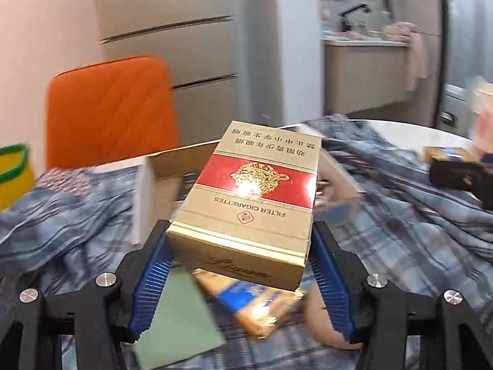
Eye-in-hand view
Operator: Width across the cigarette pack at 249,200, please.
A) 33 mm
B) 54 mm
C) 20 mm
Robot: B
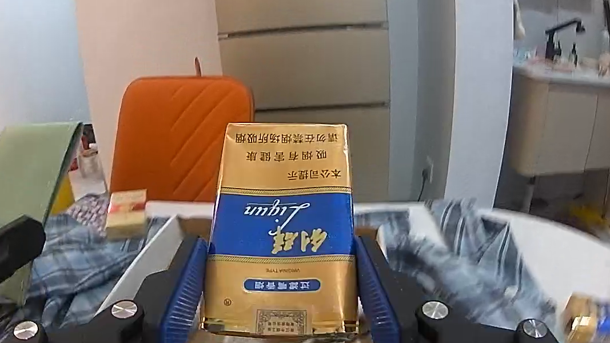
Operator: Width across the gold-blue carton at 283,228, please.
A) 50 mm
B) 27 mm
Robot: A
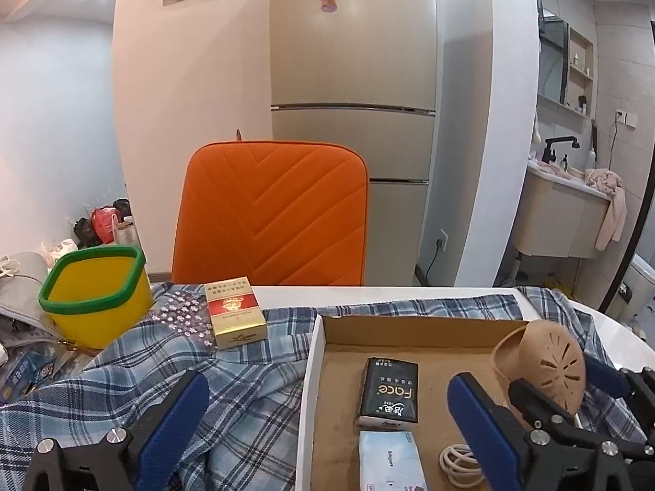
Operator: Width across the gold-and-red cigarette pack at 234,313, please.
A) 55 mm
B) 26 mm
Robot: A
